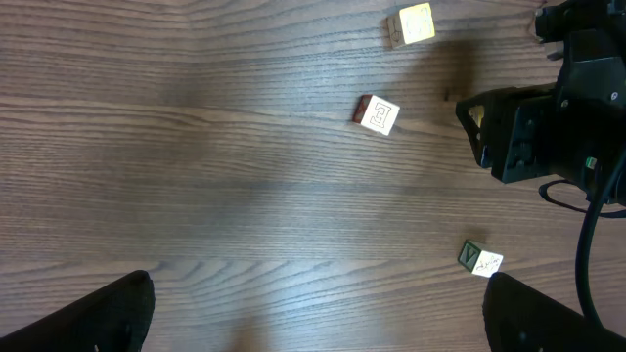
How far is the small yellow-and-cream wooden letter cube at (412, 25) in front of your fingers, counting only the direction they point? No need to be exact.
The small yellow-and-cream wooden letter cube at (412, 25) is 24 cm ahead.
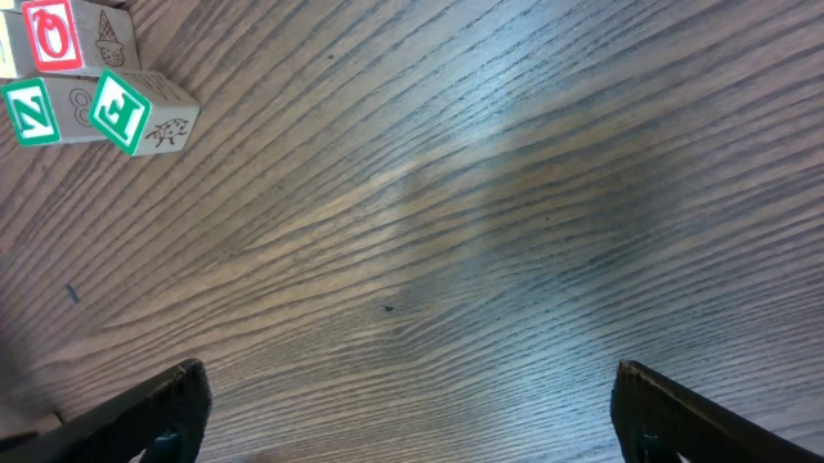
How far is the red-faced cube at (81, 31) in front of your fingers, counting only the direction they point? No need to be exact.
The red-faced cube at (81, 31) is 14 cm ahead.
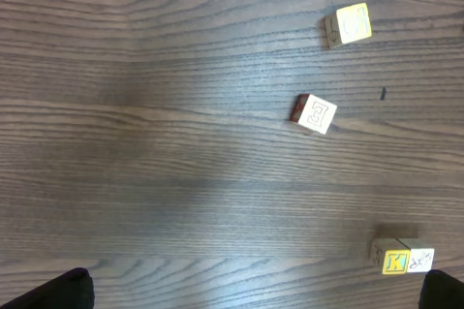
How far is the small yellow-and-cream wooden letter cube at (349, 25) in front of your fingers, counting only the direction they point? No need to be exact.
The small yellow-and-cream wooden letter cube at (349, 25) is 25 cm ahead.
